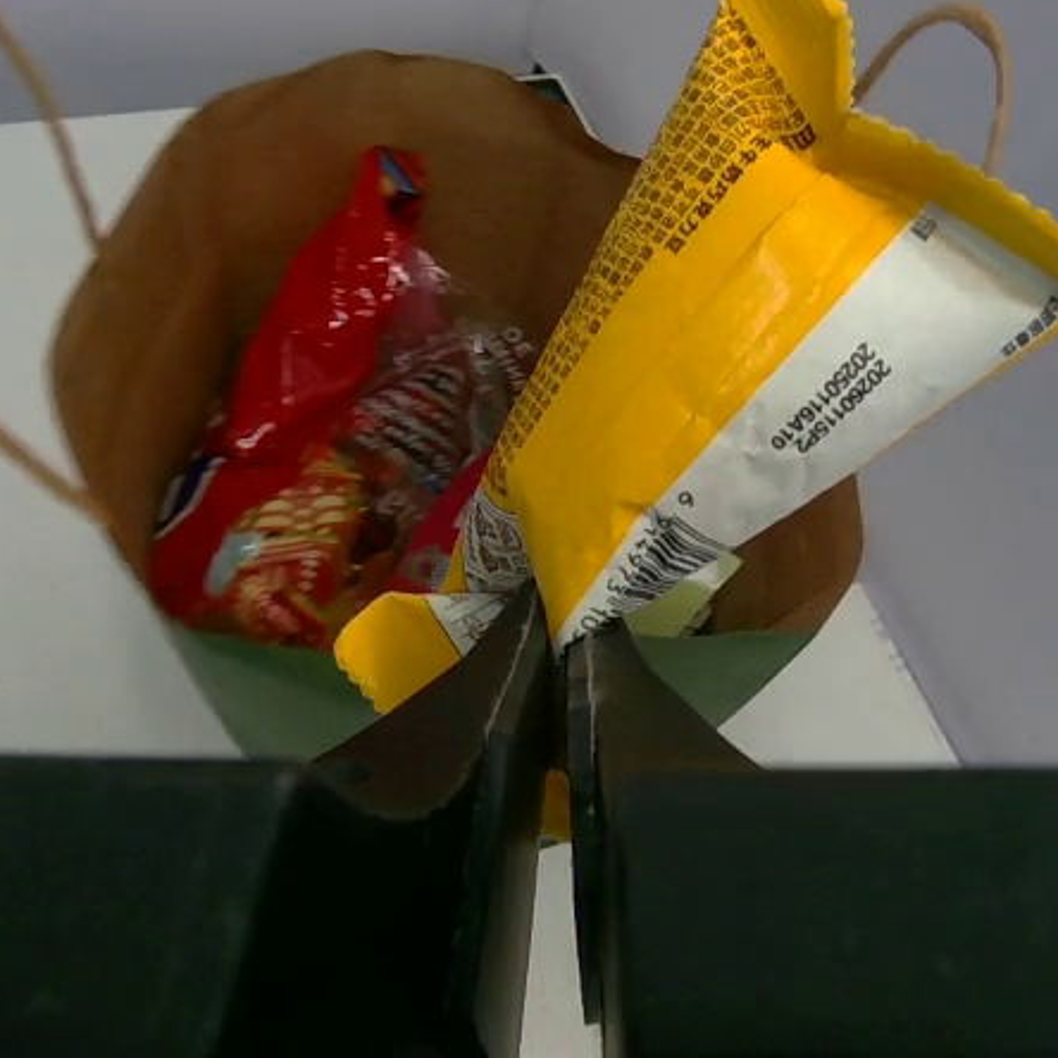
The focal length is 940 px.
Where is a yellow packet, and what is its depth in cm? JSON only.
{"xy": [806, 277], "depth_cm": 10.9}
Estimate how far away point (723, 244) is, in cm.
11.3
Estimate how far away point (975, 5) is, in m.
0.394
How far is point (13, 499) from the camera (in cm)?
45.4
